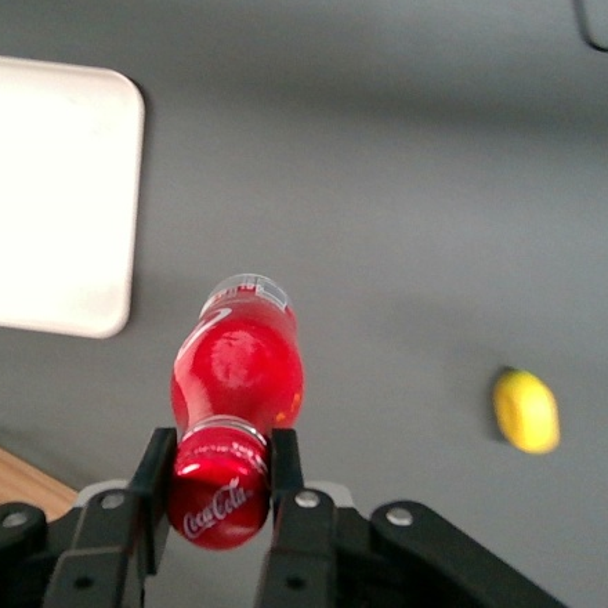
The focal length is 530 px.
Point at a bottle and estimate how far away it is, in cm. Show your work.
Position in the image: (238, 376)
Edges: (172, 410), (297, 413)
Apparent size = sqrt((297 - 172)^2 + (413 - 410)^2) = 125 px
Physical size ≈ 4.2 cm
Depth = focal length * physical size / apparent size = 530 * 4.2 / 125 = 17.8 cm
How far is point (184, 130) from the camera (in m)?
0.524
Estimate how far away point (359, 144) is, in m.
0.525
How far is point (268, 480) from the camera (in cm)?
13.1
